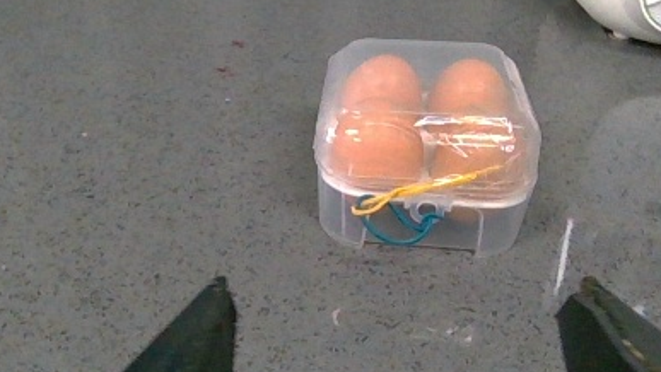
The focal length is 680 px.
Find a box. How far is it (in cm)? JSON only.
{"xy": [427, 132], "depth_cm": 30.4}
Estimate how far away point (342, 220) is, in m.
0.311
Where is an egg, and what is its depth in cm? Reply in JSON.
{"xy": [378, 152], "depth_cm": 29.3}
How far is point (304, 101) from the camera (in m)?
0.434
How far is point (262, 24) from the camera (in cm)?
53.9
